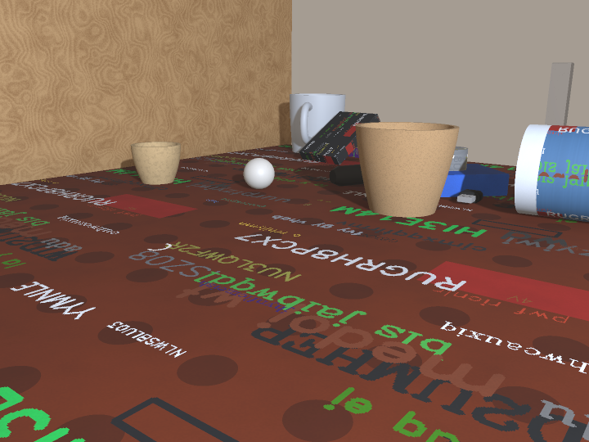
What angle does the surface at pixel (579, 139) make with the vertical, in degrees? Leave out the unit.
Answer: 52
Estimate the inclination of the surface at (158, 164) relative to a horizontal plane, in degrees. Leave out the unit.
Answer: 77
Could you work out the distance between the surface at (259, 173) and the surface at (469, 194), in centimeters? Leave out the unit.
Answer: 18.4
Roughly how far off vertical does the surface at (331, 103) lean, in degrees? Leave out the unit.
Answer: 2
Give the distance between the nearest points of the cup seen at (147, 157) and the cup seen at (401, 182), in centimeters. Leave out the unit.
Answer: 19.0
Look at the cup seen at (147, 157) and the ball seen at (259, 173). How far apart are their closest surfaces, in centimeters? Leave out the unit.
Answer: 7.2
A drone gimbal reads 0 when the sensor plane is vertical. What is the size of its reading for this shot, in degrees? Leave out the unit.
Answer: 15
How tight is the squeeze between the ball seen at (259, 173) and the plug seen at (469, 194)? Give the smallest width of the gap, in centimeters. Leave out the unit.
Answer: 16.5
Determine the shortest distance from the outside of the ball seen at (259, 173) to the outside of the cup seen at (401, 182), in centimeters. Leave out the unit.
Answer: 9.7
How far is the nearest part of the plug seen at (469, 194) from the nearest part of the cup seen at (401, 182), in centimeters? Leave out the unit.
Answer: 2.4
